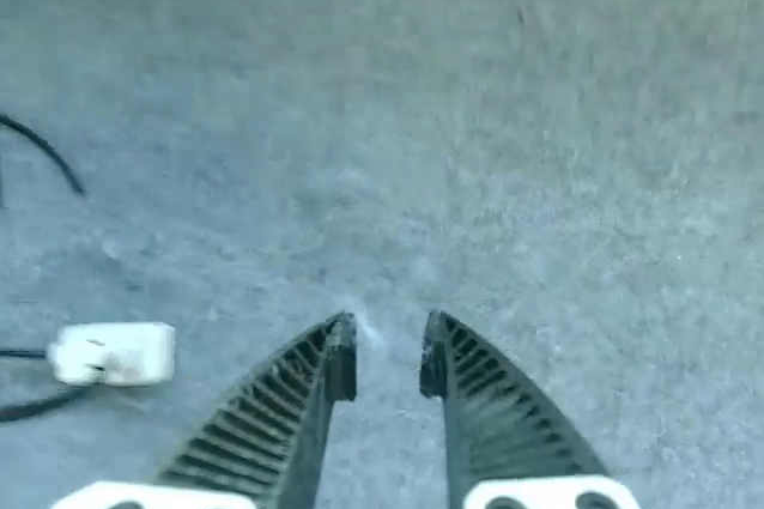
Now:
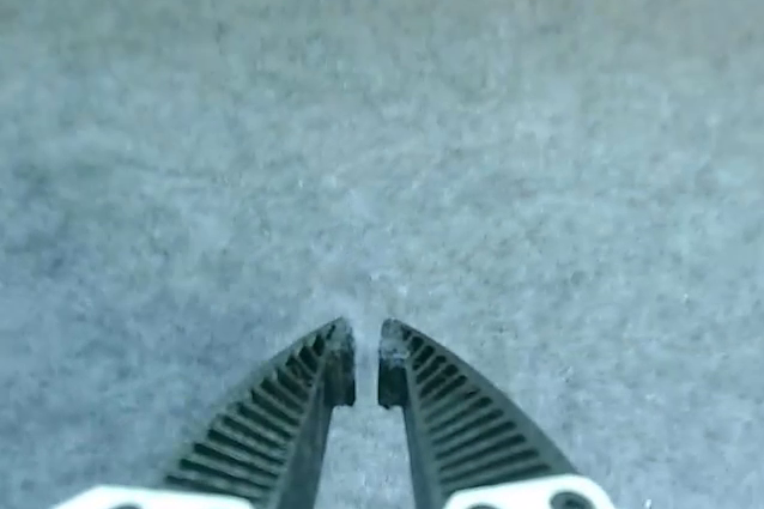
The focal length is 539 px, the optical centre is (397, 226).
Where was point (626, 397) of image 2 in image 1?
[705, 462]
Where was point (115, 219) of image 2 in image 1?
[361, 245]
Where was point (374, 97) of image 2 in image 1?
[568, 170]
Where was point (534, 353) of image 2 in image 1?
[645, 416]
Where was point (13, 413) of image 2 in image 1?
hidden
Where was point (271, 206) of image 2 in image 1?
[471, 256]
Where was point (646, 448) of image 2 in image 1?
[706, 499]
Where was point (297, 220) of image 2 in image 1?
[488, 272]
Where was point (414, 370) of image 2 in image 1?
on the gripper
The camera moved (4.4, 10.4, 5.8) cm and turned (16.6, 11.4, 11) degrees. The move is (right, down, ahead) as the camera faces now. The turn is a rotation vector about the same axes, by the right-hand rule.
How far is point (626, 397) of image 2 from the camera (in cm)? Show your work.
Match in image 1: (705, 462)
Lens distortion: small
Without the rotation = (705, 462) rotated by (-16.6, -11.4, -11) degrees = (668, 579)
Parallax in y = 579 − 397 = 182 px
Pixels from centre = 579 − 226 = 353 px
Depth = (focal length × move down − pixels from centre × move ahead) ÷ parallax = (539 × 10.4 − 353 × 5.8) ÷ 182 = (5605.6 − 2047.4) ÷ 182 = 3558.2 ÷ 182 = 19.6 cm
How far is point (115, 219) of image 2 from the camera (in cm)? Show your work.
Match in image 1: (361, 245)
Lens distortion: small
Without the rotation = (361, 245) rotated by (-16.6, -11.4, -11) degrees = (266, 429)
Parallax in y = 429 − 219 = 210 px
Pixels from centre = 429 − 226 = 203 px
Depth = (focal length × move down − pixels from centre × move ahead) ÷ parallax = (539 × 10.4 − 203 × 5.8) ÷ 210 = (5605.6 − 1177.4) ÷ 210 = 4428.2 ÷ 210 = 21.1 cm
